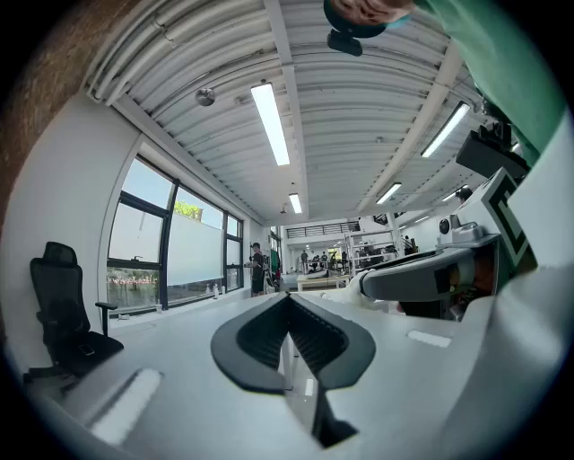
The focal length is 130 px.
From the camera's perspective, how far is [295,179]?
2900 millimetres

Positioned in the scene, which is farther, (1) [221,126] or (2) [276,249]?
(2) [276,249]

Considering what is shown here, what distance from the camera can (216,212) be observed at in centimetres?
321.7

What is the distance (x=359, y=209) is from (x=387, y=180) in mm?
1810

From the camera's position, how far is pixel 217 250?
10.085 ft

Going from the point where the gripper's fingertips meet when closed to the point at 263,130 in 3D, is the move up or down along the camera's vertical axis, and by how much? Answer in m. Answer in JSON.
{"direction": "up", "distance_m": 1.451}

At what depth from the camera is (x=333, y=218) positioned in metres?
4.633

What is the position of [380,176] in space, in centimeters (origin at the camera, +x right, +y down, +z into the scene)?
(232.0, -126.5, 275.4)

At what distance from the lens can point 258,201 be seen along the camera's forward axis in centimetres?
386.4

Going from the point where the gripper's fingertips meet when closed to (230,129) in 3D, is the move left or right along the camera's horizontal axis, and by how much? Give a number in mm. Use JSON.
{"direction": "left", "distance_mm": 771}

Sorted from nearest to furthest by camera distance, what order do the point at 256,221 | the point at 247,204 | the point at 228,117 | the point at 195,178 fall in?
the point at 228,117
the point at 195,178
the point at 247,204
the point at 256,221

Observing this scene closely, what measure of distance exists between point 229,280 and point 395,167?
480.8 cm

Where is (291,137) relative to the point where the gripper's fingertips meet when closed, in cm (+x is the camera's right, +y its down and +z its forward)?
(8.3, -144.3, 170.5)

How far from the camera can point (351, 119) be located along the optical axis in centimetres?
146.1

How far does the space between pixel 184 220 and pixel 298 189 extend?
8.616 feet

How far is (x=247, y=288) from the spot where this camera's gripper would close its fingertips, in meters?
4.105

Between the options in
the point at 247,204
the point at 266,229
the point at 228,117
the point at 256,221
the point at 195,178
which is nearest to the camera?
the point at 228,117

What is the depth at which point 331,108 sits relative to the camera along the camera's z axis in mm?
1333

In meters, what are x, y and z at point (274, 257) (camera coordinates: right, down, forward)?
(-0.398, 1.128, 5.213)

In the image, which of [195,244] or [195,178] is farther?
[195,244]

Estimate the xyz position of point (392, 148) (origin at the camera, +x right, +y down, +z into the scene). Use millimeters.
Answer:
(1983, -1479, 1886)

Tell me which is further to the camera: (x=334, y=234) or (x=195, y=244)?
(x=334, y=234)

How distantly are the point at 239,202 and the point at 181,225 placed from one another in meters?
1.733

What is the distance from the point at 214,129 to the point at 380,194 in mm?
4302

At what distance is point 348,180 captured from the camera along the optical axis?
116.57 inches

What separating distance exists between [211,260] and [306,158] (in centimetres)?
290.8

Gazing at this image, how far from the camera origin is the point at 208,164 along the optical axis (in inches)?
86.16
